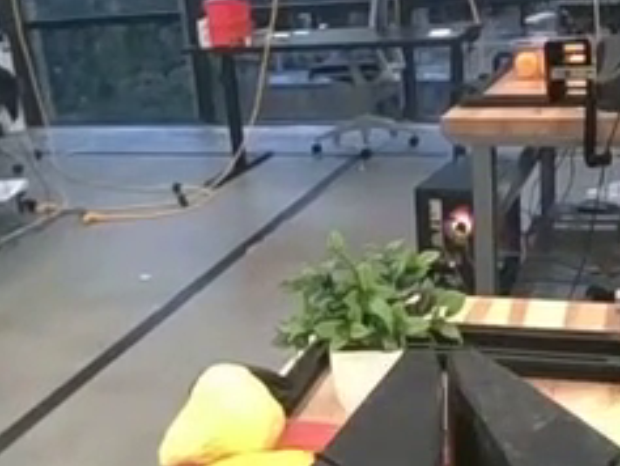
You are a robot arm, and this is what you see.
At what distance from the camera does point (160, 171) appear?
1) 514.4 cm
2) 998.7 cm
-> 1
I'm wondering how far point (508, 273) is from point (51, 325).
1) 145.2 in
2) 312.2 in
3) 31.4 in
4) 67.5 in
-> 4
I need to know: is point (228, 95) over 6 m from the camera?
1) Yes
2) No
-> 2
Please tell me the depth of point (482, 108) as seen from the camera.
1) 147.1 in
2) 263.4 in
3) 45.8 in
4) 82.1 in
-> 4
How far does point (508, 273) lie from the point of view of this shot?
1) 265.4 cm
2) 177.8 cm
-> 1
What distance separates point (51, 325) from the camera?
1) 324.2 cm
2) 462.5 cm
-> 1
